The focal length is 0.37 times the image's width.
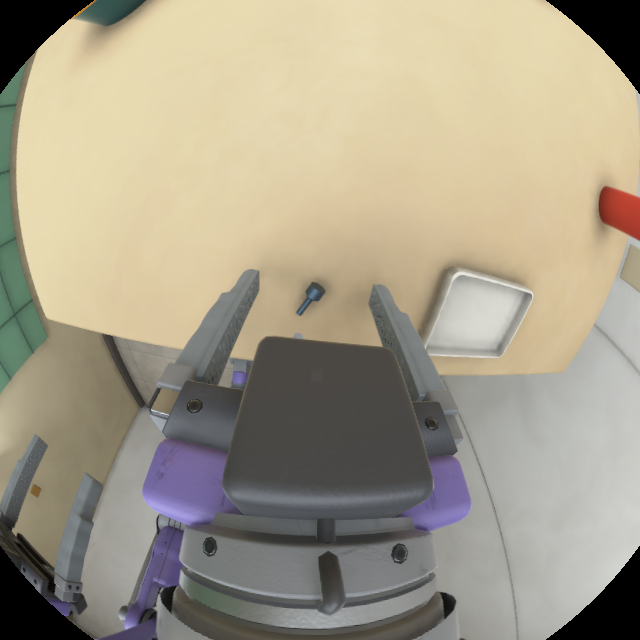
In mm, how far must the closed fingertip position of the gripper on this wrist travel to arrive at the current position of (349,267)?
37

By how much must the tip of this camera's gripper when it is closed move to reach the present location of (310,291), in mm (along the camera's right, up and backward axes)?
(-4, -1, -17)

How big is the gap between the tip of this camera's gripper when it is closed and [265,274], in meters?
0.049

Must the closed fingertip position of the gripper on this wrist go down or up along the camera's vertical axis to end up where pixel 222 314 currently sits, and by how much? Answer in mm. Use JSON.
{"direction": "down", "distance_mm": 21}

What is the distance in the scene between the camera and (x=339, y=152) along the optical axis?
5.36 inches

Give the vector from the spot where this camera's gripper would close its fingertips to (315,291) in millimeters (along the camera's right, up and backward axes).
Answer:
(0, -2, -15)

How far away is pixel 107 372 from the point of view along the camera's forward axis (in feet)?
4.193

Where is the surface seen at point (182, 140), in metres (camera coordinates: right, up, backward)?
(-0.106, 0.138, -0.122)

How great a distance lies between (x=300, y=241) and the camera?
0.174 metres

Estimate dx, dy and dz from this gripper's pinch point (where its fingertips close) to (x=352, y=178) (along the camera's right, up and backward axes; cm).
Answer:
(2.6, 7.7, 2.0)

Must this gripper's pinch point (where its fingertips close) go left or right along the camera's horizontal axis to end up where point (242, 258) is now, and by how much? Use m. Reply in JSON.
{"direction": "left", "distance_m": 0.060}

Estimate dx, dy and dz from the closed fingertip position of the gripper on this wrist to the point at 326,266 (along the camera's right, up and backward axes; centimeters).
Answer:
(0.8, 1.9, -1.8)

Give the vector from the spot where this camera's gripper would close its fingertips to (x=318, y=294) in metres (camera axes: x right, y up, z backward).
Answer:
(0.002, -0.004, -0.016)

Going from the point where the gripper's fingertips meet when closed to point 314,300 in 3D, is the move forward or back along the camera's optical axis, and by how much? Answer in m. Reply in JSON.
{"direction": "forward", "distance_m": 0.020}

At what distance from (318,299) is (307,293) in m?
0.010

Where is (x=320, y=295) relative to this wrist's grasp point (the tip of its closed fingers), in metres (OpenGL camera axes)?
(0.003, -0.005, -0.018)

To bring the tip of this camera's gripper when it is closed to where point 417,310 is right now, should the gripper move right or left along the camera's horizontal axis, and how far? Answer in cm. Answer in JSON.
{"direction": "right", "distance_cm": 9.4}

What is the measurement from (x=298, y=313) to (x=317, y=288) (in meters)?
0.028

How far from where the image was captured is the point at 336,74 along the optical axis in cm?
10.1
